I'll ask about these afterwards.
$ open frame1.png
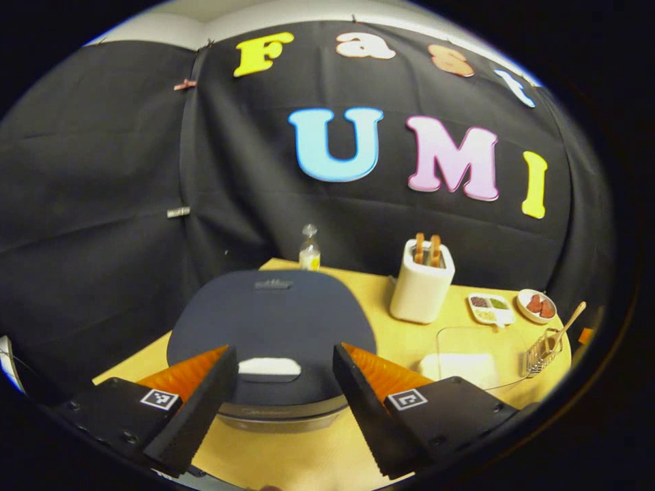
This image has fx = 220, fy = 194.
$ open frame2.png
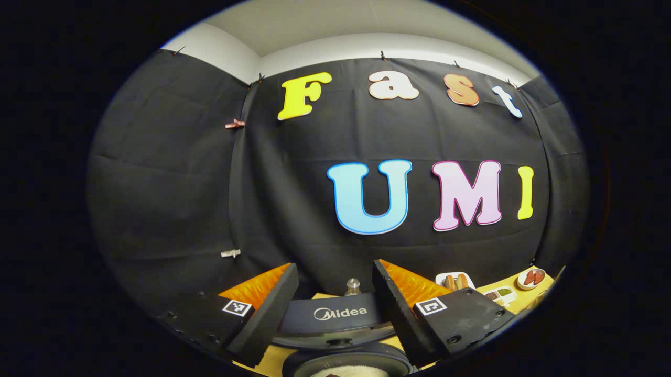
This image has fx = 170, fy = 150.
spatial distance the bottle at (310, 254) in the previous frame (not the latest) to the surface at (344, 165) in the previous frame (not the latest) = 36.5cm
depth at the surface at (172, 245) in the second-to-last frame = 74.3cm
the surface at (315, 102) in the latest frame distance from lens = 71.0cm
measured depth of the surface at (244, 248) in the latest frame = 67.5cm
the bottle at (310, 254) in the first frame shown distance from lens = 61.5cm
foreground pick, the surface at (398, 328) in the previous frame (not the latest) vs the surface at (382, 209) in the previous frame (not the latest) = the surface at (398, 328) in the previous frame (not the latest)
